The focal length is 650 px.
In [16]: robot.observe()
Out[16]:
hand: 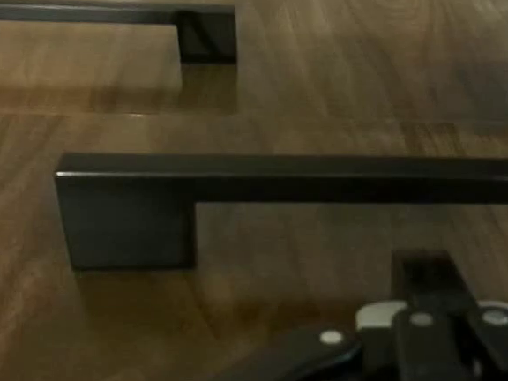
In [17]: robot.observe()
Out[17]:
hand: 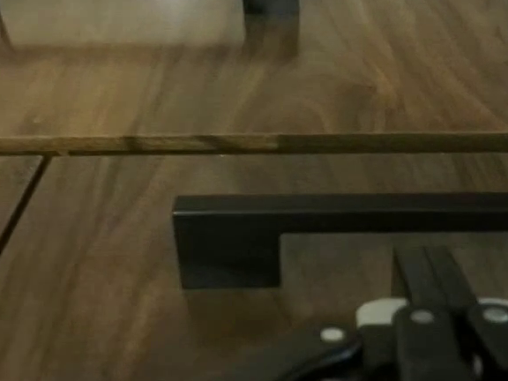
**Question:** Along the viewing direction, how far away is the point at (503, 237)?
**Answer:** 0.236 meters.

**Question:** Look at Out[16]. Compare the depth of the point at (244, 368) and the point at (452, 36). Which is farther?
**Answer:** The point at (452, 36).

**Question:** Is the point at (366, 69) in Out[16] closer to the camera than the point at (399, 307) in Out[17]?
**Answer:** No.

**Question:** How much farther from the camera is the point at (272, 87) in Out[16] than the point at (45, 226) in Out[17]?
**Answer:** 0.122 meters.

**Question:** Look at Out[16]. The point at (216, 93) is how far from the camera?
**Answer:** 0.372 meters.

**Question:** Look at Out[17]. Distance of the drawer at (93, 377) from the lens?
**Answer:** 0.200 meters.

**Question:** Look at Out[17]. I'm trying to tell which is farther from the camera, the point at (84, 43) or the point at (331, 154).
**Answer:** The point at (84, 43).

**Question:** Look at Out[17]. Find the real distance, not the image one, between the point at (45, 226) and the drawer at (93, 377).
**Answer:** 0.077 meters.

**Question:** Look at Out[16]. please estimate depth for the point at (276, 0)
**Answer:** 0.476 meters.

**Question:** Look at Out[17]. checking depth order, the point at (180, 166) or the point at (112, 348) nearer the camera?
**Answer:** The point at (112, 348).

